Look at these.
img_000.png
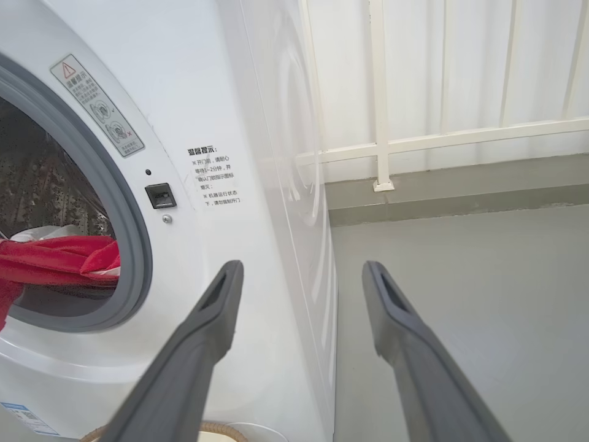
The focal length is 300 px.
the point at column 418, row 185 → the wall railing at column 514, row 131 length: 12.1 in.
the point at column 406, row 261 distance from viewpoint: 31.7 in.
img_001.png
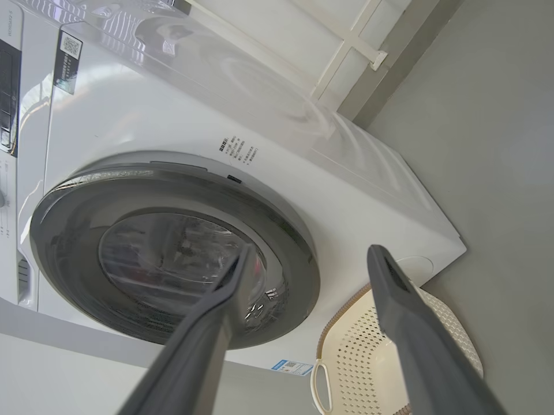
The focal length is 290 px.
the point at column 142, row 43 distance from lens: 15.0 in.
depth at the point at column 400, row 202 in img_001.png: 18.1 in.
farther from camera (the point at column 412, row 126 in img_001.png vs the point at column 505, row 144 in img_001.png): The point at column 412, row 126 in img_001.png.
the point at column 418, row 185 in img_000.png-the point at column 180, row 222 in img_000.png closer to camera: The point at column 180, row 222 in img_000.png.
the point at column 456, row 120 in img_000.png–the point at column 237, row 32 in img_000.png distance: 37.1 in.
